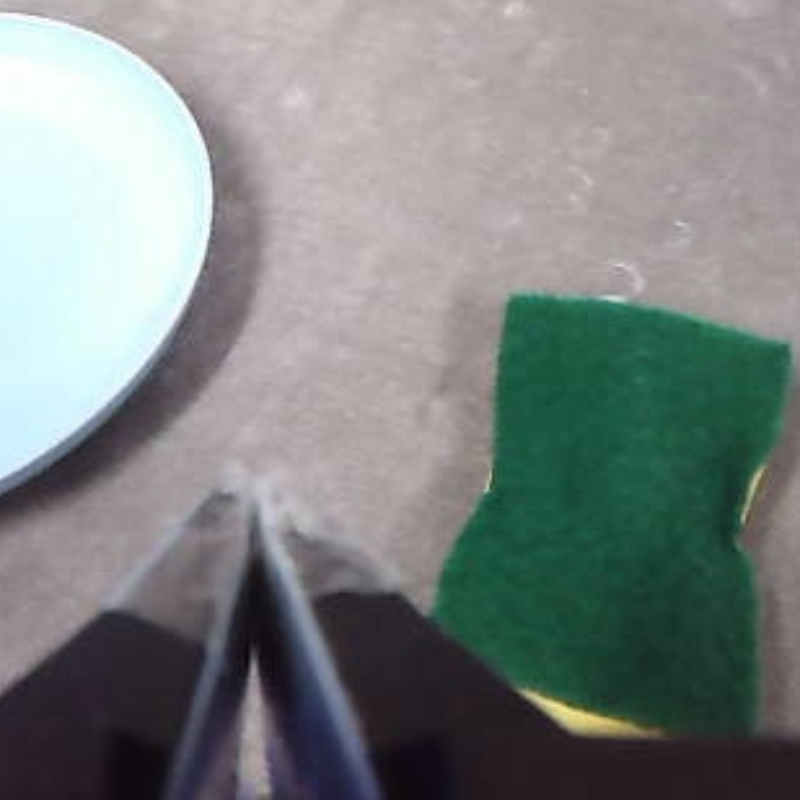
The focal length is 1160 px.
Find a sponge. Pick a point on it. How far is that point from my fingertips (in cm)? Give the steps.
Where the fingertips would meet: pixel (254, 504), depth ≈ 13.4 cm
Sponge: pixel (594, 573), depth ≈ 25.3 cm
Forward = object depth − fingertip depth = 25.3 − 13.4 = 11.9 cm
Right of the fingertips ≈ 7.3 cm
Down from the fingertips ≈ 3.8 cm
Total distance = √(forward² + right² + down²) = √(11.9² + 7.3² + 3.8²) = 14.5 cm
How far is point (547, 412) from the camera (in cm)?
28.1
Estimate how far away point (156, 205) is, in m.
0.36
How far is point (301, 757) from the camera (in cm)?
9.8
